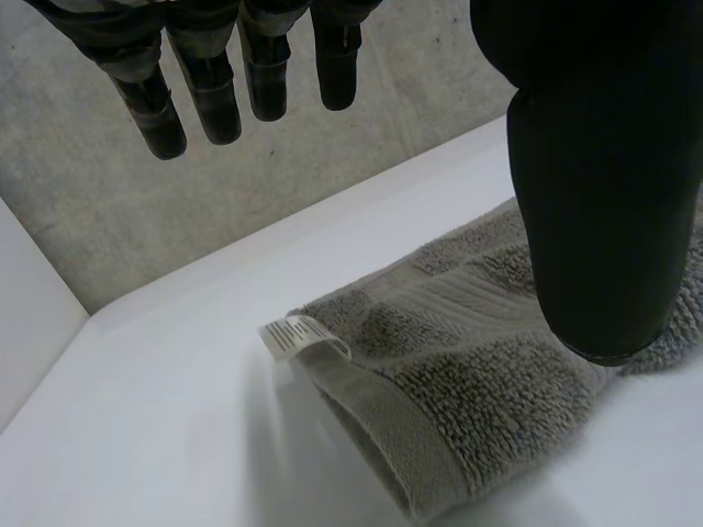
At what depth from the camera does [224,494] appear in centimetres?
20.1

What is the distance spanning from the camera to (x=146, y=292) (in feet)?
2.022

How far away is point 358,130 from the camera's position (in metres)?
0.680

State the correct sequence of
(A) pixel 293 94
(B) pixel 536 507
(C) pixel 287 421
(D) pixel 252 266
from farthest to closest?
(A) pixel 293 94 → (D) pixel 252 266 → (C) pixel 287 421 → (B) pixel 536 507

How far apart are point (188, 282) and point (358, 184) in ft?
0.982

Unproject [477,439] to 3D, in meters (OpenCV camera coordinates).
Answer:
(0.043, 0.060, 0.149)

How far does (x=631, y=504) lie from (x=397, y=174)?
56.4cm

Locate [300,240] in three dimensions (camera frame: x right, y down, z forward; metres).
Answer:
(-0.064, -0.032, 0.530)

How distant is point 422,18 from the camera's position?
2.145ft

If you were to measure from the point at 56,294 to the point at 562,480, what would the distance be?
65.1 cm

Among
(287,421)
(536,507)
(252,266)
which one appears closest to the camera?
(536,507)

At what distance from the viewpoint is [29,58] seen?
548 mm

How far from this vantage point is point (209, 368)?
32.1 cm

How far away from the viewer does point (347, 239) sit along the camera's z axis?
1.510ft

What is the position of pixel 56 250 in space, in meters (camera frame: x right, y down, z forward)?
(-0.431, -0.024, 0.622)

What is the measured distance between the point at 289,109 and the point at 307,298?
0.389 m

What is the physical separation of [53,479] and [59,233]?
0.452m

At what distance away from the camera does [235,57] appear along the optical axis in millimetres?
603

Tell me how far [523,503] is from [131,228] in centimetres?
64.3

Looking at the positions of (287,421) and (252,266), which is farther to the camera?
(252,266)

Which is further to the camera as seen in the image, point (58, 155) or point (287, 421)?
point (58, 155)

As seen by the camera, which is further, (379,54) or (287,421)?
(379,54)

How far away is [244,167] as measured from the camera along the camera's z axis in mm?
654
